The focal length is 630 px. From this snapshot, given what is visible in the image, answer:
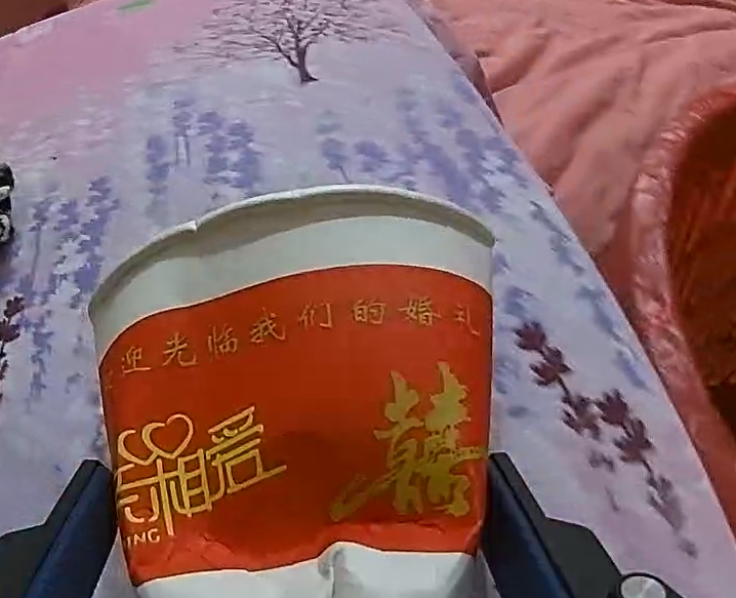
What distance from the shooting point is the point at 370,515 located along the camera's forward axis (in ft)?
0.319

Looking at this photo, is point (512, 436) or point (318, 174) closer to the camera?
point (512, 436)

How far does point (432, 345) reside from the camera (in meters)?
0.109

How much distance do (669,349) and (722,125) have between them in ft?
0.431

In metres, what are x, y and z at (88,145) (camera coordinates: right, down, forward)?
(-0.113, -0.064, 0.236)

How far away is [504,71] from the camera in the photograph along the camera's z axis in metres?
0.698

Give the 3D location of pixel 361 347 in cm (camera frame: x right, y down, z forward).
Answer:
(-0.1, 0.8, 10.7)

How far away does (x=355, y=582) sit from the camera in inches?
3.51

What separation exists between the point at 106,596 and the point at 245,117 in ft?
0.575

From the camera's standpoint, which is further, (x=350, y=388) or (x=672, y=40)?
(x=672, y=40)

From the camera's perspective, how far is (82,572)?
0.286ft

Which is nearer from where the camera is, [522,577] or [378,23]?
[522,577]

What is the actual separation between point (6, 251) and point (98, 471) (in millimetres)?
134

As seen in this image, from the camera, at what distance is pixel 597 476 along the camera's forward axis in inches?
5.10

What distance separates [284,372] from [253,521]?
0.026 metres

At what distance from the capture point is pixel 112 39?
0.995ft

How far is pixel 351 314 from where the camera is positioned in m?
0.109

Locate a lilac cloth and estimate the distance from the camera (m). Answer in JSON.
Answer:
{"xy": [300, 134], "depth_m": 0.219}
